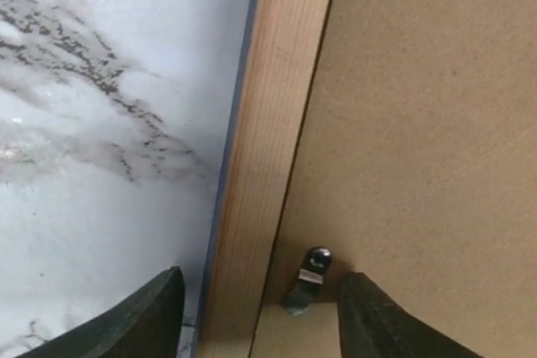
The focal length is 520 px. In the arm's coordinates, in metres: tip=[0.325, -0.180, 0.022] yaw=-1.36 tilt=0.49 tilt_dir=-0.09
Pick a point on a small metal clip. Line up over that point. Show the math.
Small metal clip: at (315, 266)
Where the gripper would land: (263, 285)
Error right in the picture ~ 0.014 m
Error up in the picture ~ 0.005 m
Picture right, in the arm's axes = (cos(yaw), sin(yaw)) = (cos(-1.36), sin(-1.36)) = (0.209, -0.978)
Picture up, in the arm's axes = (-sin(yaw), cos(yaw)) = (0.978, 0.209)
Move = error right * picture right + error up * picture up = 0.014 * (0.209, -0.978) + 0.005 * (0.978, 0.209) = (0.008, -0.013) m
Target = tip + move = (0.325, -0.180) + (0.008, -0.013) = (0.333, -0.193) m
Length of the move = sqrt(0.008**2 + (-0.013)**2) = 0.015 m
Lined up already (within 0.02 m)? 0.015 < 0.02, so yes
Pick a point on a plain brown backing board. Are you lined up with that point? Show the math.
Plain brown backing board: at (499, 142)
Where the gripper would land: (263, 285)
Error right in the picture ~ 0.066 m
Error up in the picture ~ 0.039 m
Picture right, in the arm's axes = (cos(yaw), sin(yaw)) = (cos(-1.36), sin(-1.36)) = (0.209, -0.978)
Picture up, in the arm's axes = (-sin(yaw), cos(yaw)) = (0.978, 0.209)
Move = error right * picture right + error up * picture up = 0.066 * (0.209, -0.978) + 0.039 * (0.978, 0.209) = (0.052, -0.056) m
Target = tip + move = (0.325, -0.180) + (0.052, -0.056) = (0.377, -0.236) m
Length of the move = sqrt(0.052**2 + (-0.056)**2) = 0.076 m
Lined up (within 0.02 m)? 0.076 >= 0.02, so no
